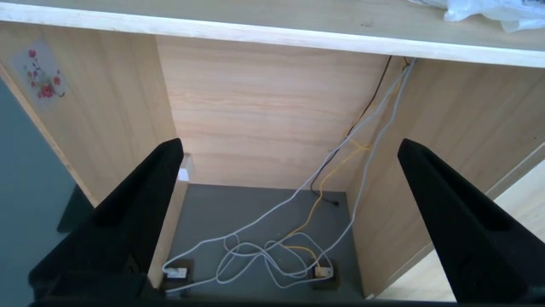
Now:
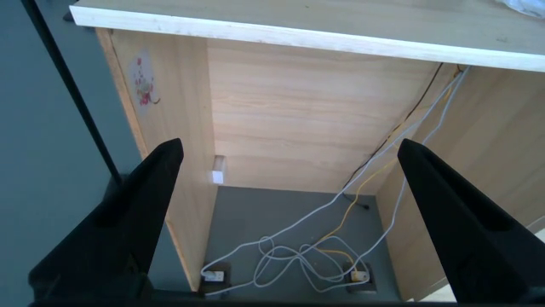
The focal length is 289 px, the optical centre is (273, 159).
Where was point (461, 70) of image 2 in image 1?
[409, 63]
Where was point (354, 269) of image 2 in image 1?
[317, 264]
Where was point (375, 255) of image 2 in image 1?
[340, 251]
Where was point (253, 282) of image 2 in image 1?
[215, 279]
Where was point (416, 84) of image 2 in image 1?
[369, 79]
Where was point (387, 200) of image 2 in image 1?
[354, 196]
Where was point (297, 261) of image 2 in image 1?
[261, 257]
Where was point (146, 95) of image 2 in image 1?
[47, 87]
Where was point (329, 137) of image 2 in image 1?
[291, 133]
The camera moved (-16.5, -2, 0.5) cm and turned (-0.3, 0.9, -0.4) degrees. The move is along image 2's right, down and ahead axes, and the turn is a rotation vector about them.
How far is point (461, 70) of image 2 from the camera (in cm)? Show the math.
In image 1: (409, 63)
Lens distortion: small
Without the rotation = (409, 63) rotated by (0.3, -0.9, 0.4) degrees = (404, 63)
Disparity in x = 404 − 461 = -57 px
Pixels from centre = 404 − 273 = 131 px
Depth = (focal length × move right − pixels from centre × move ahead) / disparity = (289 × (-16.5) − 131 × 0.5) / (-57) = (-4768.5 − 65.5) / (-57) = -4834 / (-57) = 84.8 cm
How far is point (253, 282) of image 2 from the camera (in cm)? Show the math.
In image 1: (215, 279)
Lens distortion: small
Without the rotation = (215, 279) rotated by (0.3, -0.9, 0.4) degrees = (210, 277)
Disparity in x = 210 − 253 = -43 px
Pixels from centre = 210 − 273 = -63 px
Depth = (focal length × move right − pixels from centre × move ahead) / disparity = (289 × (-16.5) − (-63) × 0.5) / (-43) = (-4768.5 − (-31.5)) / (-43) = -4737 / (-43) = 110.2 cm
